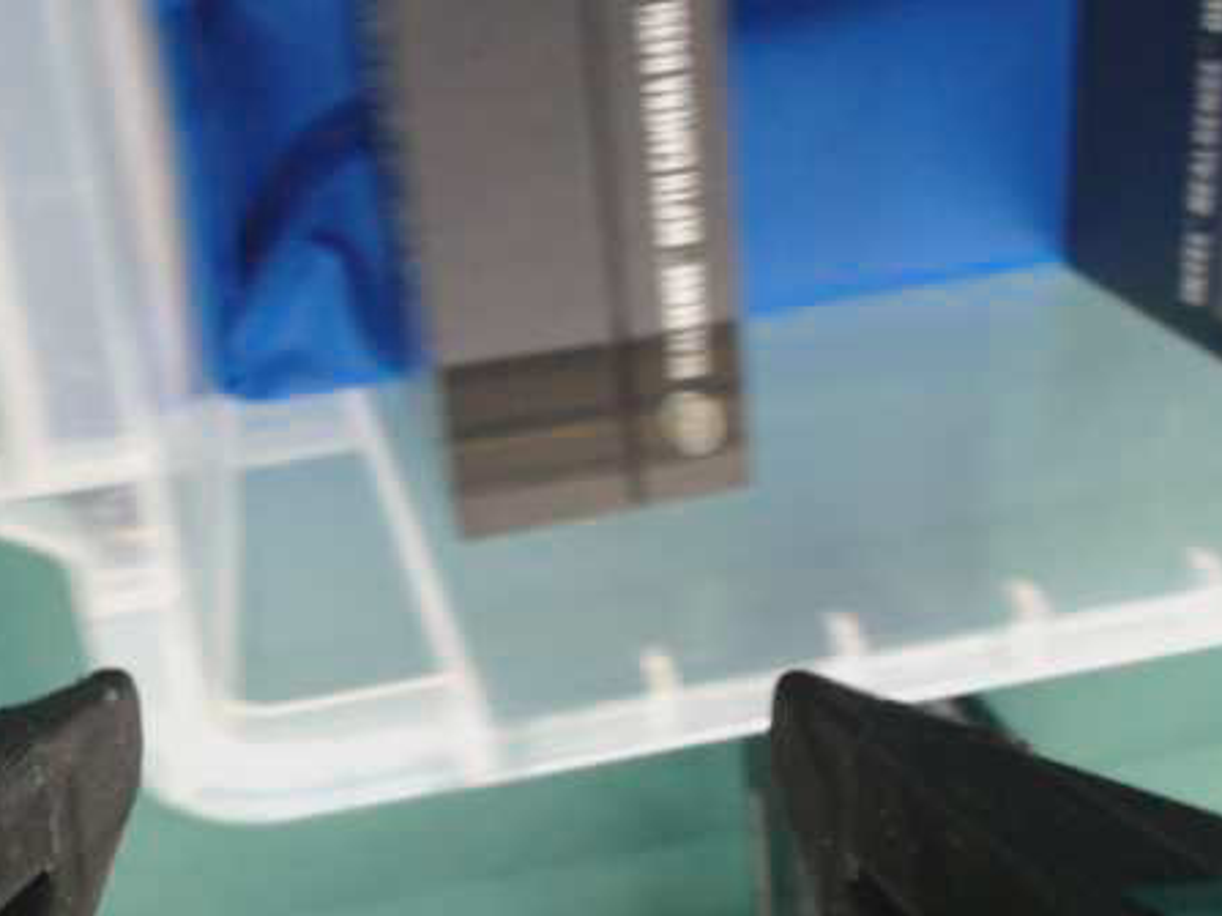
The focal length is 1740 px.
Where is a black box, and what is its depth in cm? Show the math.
Pixel: (553, 124)
Edge pixels: (410, 267), (730, 253)
Apparent size = √((730 − 410)² + (267 − 253)²) = 320 px
True size ≈ 5.4 cm
Distance = focal length × true size ÷ apparent size = 1740 × 5.4 ÷ 320 = 29.4 cm
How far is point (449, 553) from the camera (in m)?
0.32
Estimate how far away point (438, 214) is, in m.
0.28
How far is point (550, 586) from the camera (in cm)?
30.5
